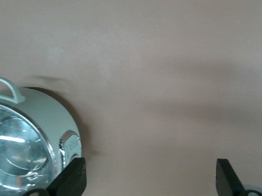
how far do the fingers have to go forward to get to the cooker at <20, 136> around 0.286 m
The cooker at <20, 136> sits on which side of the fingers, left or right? left
